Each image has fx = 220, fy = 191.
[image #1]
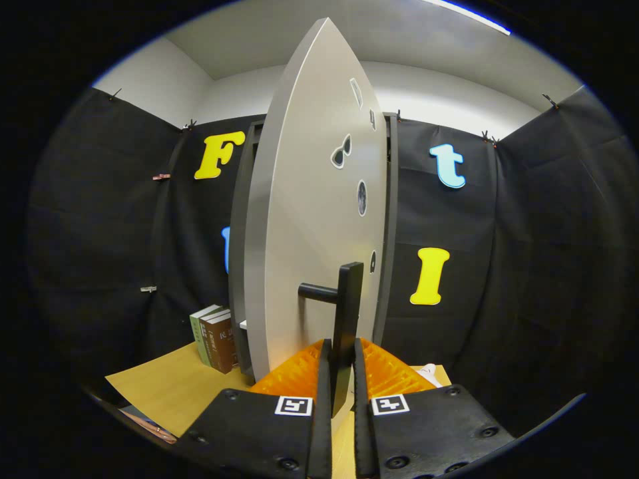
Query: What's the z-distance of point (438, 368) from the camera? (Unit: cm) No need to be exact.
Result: 63
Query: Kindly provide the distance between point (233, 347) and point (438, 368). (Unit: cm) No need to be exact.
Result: 80
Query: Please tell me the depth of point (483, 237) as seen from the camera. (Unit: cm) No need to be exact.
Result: 82
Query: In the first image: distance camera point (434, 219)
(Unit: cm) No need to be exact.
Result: 87
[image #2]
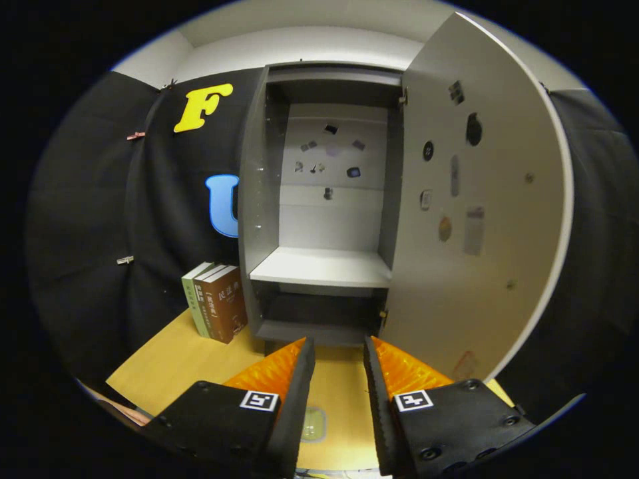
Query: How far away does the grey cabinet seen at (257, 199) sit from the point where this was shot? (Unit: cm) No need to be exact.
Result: 51
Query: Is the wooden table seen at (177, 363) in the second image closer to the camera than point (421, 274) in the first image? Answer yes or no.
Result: Yes.
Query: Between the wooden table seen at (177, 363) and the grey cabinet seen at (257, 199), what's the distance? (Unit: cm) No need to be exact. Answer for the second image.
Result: 62
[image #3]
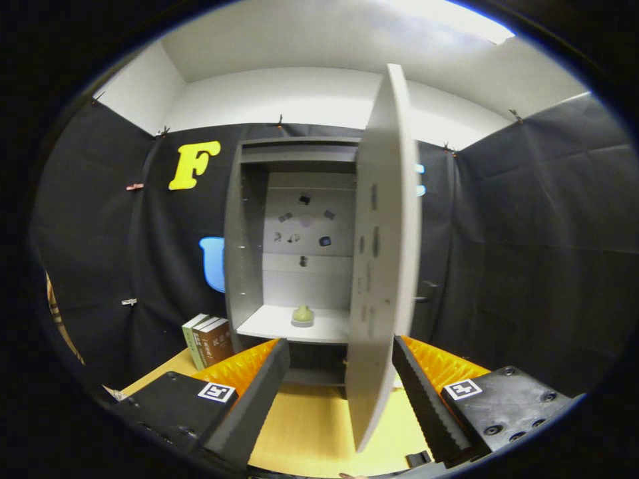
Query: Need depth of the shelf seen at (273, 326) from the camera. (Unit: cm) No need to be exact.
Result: 61
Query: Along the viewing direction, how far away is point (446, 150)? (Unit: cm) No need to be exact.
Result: 103
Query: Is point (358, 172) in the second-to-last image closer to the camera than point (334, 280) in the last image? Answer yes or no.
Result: Yes.
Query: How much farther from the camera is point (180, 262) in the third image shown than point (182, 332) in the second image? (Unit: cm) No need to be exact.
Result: 28
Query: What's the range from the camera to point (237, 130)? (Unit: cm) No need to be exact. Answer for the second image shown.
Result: 70
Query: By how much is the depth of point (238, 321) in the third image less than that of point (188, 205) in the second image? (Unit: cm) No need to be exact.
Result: 19
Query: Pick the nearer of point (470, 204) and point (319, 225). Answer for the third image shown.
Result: point (319, 225)
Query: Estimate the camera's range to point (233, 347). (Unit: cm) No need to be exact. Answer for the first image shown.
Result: 66
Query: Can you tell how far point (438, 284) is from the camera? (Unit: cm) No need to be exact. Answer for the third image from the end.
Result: 88
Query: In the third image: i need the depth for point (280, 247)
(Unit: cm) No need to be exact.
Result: 84
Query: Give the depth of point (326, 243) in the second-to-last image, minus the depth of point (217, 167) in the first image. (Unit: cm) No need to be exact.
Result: -16
